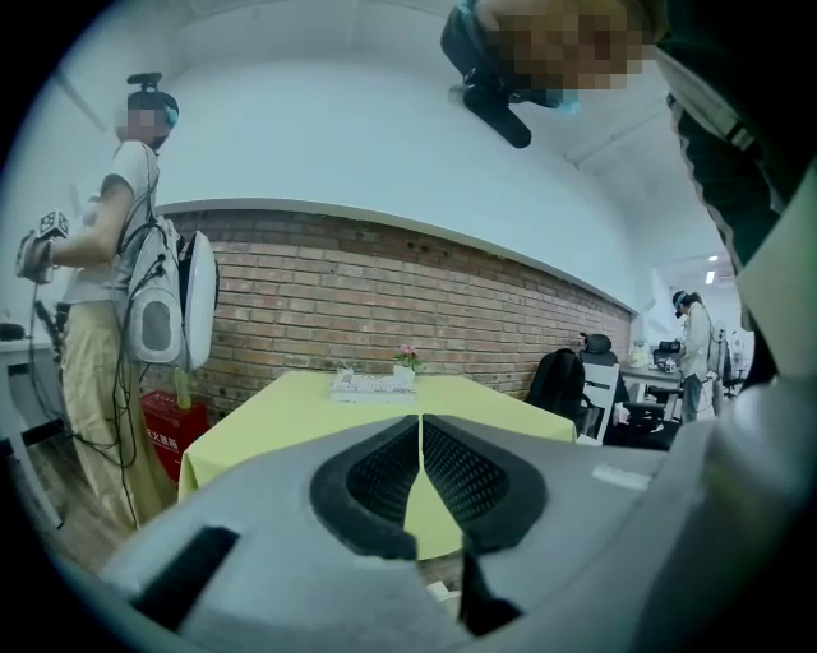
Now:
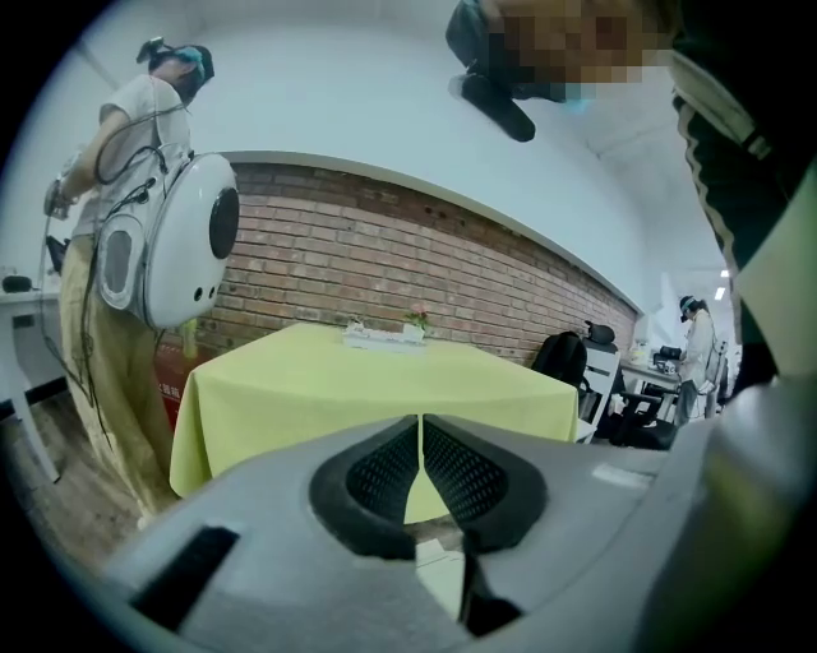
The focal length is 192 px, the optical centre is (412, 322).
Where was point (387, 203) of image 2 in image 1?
[369, 242]
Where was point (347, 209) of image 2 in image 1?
[329, 252]
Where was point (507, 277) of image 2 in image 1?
[496, 302]
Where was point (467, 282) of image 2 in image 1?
[456, 313]
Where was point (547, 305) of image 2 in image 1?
[539, 324]
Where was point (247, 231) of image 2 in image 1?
[231, 280]
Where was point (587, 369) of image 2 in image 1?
[587, 384]
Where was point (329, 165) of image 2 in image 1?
[307, 208]
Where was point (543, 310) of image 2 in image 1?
[536, 330]
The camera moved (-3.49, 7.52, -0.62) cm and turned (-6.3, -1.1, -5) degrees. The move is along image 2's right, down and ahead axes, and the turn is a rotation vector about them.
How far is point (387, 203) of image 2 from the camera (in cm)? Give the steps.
Same point in image 1: (369, 242)
Lens distortion: too large to triangulate
Depth ≈ 80.8 cm
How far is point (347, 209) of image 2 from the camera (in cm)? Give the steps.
Same point in image 1: (329, 252)
Lens distortion: too large to triangulate
Depth ≈ 76.5 cm
